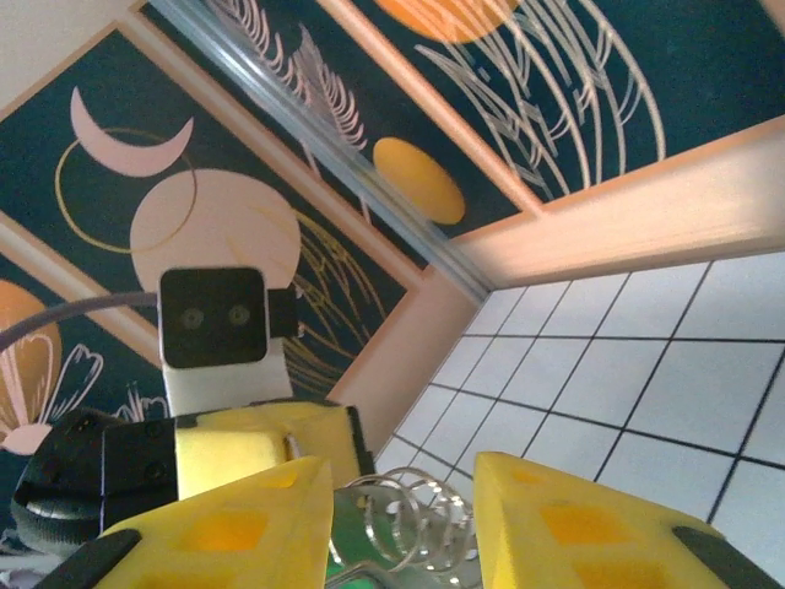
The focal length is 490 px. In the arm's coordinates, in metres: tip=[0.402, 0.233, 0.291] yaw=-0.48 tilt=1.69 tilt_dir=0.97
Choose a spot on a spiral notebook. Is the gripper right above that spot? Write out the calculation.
Spiral notebook: pixel (350, 540)
Spot straight below the gripper: below the image
Gap right in the image ≈ -0.033 m
Gap up in the image ≈ 0.020 m
Image right, in the arm's axes = (cos(yaw), sin(yaw)) = (cos(-0.48), sin(-0.48)) = (0.887, -0.462)
Image up, in the arm's axes = (-sin(yaw), cos(yaw)) = (0.462, 0.887)
Move = gap right * image right + gap up * image up = -0.033 * (0.887, -0.462) + 0.020 * (0.462, 0.887) = (-0.020, 0.033) m
Target = tip + move = (0.402, 0.233) + (-0.020, 0.033) = (0.382, 0.266) m
Distance to move = sqrt((-0.020)^2 + 0.033^2) = 0.039 m
Lined up (within 0.02 m)? 0.039 >= 0.02, so no
